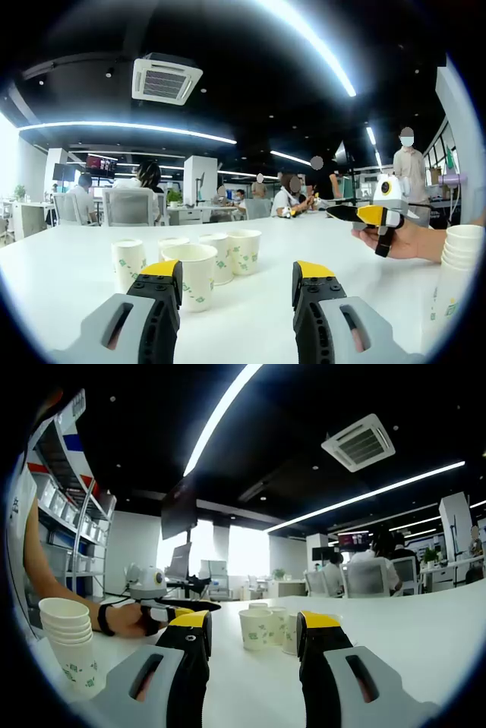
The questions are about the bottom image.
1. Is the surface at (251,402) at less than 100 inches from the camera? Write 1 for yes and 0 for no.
1
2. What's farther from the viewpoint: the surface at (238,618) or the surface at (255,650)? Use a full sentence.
Comparing the surface at (238,618) with the surface at (255,650), the object at greater depth is the surface at (238,618).
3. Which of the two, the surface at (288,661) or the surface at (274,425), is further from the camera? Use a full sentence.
Ranking the surface at (288,661) and the surface at (274,425) by depth, the farther comes out as the surface at (274,425).
